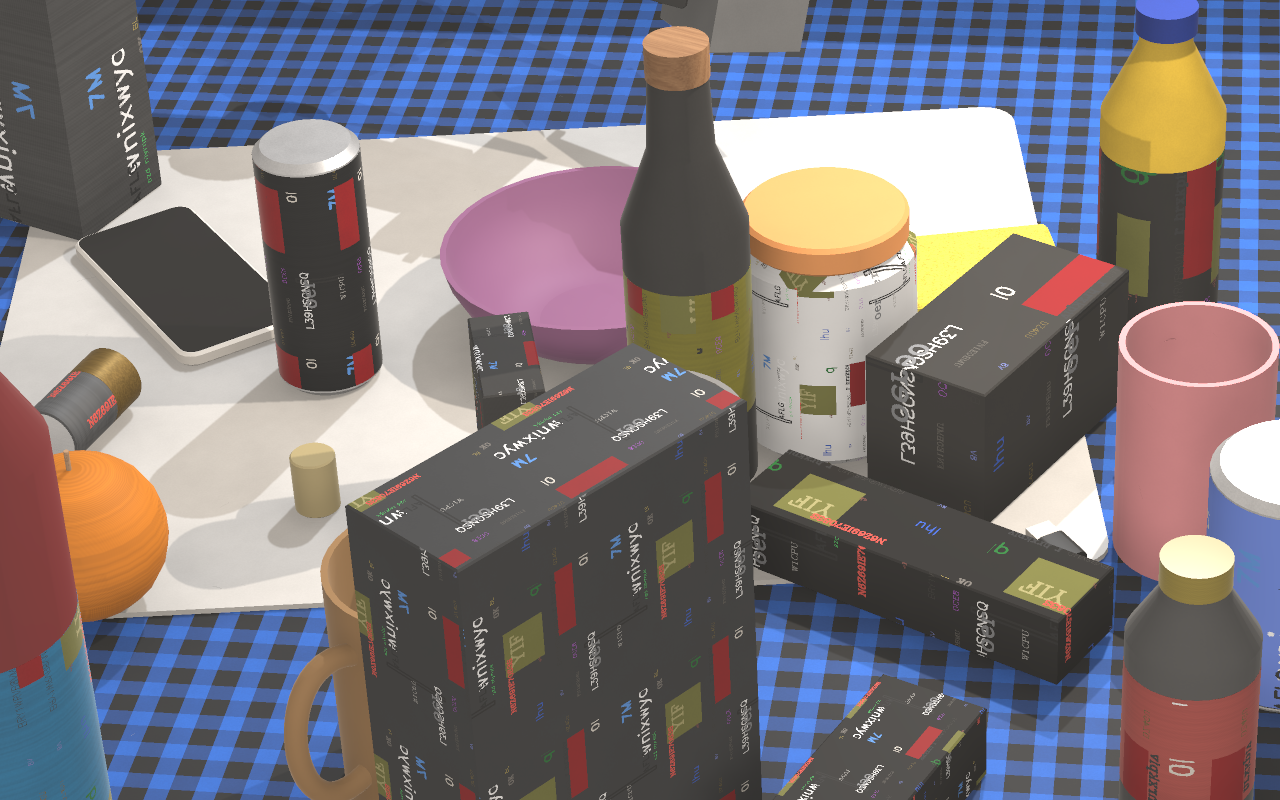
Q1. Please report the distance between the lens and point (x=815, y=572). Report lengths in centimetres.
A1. 161

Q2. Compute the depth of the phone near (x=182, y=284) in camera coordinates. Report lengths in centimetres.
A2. 186

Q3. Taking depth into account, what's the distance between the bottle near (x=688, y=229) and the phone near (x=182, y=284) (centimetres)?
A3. 37

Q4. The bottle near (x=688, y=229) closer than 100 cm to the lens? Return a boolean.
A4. false

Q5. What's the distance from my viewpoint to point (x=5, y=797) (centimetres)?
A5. 137

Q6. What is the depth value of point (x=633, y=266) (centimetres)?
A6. 162

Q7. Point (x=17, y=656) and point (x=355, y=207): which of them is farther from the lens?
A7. point (x=355, y=207)

